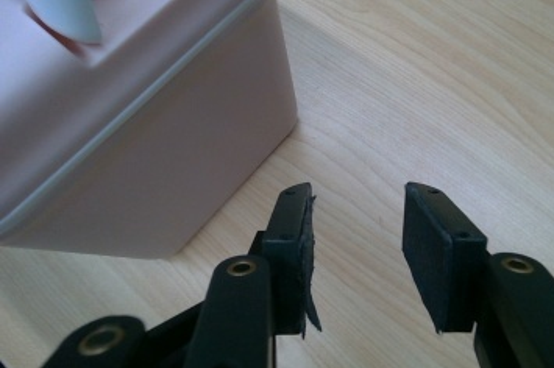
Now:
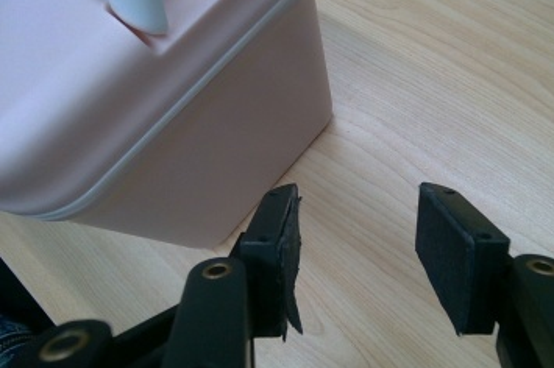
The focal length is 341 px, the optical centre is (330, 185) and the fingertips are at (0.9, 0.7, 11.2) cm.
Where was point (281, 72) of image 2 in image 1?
[239, 80]
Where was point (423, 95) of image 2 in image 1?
[390, 104]
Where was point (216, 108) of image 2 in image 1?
[164, 119]
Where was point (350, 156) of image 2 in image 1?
[315, 164]
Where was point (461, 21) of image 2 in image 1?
[430, 29]
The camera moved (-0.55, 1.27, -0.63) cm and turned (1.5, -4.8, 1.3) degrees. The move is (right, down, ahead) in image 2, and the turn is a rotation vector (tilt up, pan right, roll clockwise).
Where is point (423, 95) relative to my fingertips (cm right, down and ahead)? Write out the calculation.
Match in image 1: (390, 104)
Lens distortion: small
With the camera's turn undone = (390, 104) rotated by (-1.5, 4.8, -1.3) degrees = (418, 110)
Parallax in y = 110 - 95 = 15 px
Pixels from centre = 110 - 185 = -75 px
Depth = (focal length * move down - pixels from centre * move ahead) / parallax = (341 * 1.27 - (-75) * (-0.63)) / 15 = (433.07 - 47.25) / 15 = 385.82 / 15 = 25.7 cm
Right of the camera = (x - centre x) * depth / focal length = (423 - 330) * 25.7 / 341 = 7.0 cm
Down from the camera = (y - centre y) * depth / focal length = (95 - 185) * 25.7 / 341 = -6.8 cm
Offset = (right, down, depth) - fingertips = (7.0, -6.8, 25.7) - (0.9, 0.7, 11.2) = (6.1, -7.5, 14.5) cm
Between the fingers? no
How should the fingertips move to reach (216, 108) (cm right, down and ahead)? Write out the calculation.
Match in image 1: (164, 119)
Lens distortion: small
With the camera's turn undone = (164, 119) rotated by (-1.5, 4.8, -1.3) degrees = (197, 134)
Parallax in y = 134 - 108 = 26 px
Pixels from centre = 134 - 185 = -51 px
Depth = (focal length * move down - pixels from centre * move ahead) / parallax = (341 * 1.27 - (-51) * (-0.63)) / 26 = (433.07 - 32.13) / 26 = 400.94 / 26 = 15.4 cm
Right of the camera = (x - centre x) * depth / focal length = (216 - 330) * 15.4 / 341 = -5.1 cm
Down from the camera = (y - centre y) * depth / focal length = (108 - 185) * 15.4 / 341 = -3.5 cm
Offset = (right, down, depth) - fingertips = (-5.1, -3.5, 15.4) - (0.9, 0.7, 11.2) = (-6.0, -4.2, 4.2) cm
Between the fingers? no
